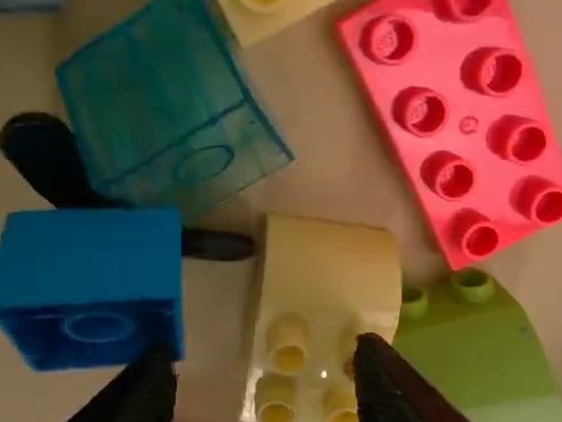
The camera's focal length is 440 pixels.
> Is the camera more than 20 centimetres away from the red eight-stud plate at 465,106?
no
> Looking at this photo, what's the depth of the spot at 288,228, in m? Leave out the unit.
0.103
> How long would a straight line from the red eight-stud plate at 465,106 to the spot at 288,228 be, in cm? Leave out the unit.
4.6
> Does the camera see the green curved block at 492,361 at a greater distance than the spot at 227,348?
no
